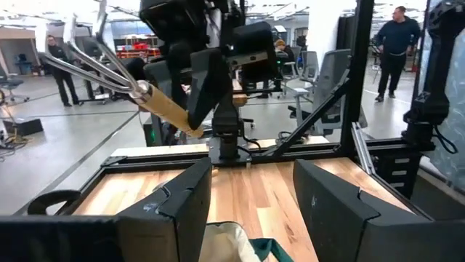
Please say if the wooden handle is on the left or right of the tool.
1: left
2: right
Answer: 1
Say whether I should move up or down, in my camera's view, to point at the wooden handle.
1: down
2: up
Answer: 2
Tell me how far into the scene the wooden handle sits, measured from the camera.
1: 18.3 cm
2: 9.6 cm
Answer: 1
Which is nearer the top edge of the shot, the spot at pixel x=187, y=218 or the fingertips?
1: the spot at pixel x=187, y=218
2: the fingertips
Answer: 2
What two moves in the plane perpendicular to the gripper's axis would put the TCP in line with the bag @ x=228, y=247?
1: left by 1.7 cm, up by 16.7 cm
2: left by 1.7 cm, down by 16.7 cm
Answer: 2
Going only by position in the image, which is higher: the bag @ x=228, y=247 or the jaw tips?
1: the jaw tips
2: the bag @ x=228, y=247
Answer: 1
